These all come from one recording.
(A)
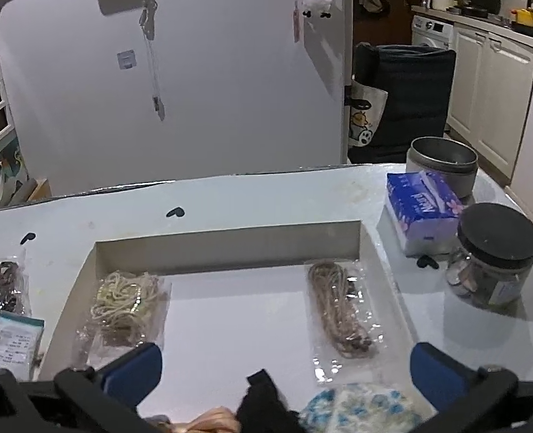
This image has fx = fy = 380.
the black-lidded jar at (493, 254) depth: 33.0 cm
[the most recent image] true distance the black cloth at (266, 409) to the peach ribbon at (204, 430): 5.0 cm
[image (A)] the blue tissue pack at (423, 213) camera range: 42.3 cm
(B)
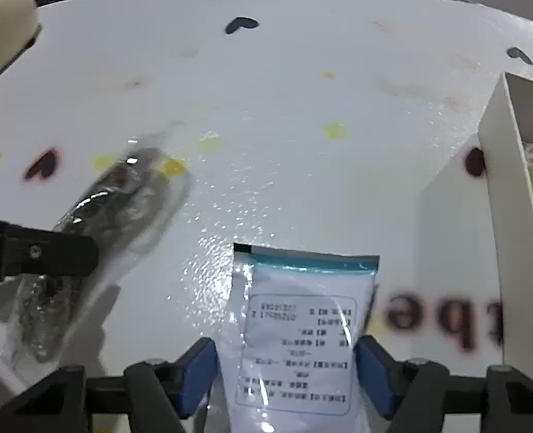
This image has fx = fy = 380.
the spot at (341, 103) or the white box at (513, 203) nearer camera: the white box at (513, 203)
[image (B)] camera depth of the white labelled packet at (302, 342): 14.1 cm
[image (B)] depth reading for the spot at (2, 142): 25.9 cm
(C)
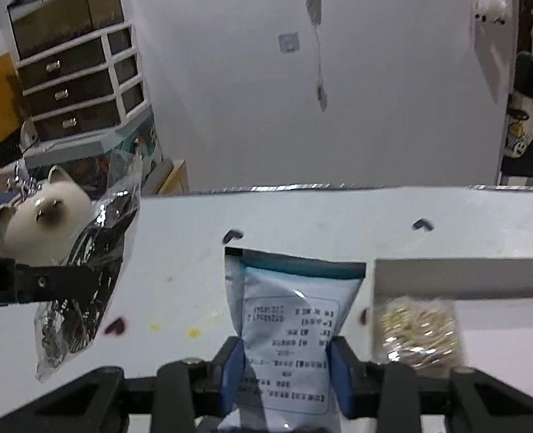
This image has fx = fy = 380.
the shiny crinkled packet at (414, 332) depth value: 31.7 cm
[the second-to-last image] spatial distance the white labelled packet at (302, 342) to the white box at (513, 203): 12.6 cm
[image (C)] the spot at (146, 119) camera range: 120.4 cm
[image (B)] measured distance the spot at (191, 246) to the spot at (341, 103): 13.8 cm
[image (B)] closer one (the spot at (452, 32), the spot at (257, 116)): the spot at (257, 116)
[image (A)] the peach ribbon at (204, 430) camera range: 25.2 cm
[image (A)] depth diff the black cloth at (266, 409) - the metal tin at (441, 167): -25.3 cm
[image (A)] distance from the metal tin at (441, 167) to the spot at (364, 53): 81.5 cm
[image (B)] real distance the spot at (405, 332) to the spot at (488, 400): 10.4 cm
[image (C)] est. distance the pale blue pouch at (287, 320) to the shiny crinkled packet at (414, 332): 22.7 cm
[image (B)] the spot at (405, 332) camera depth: 16.6 cm
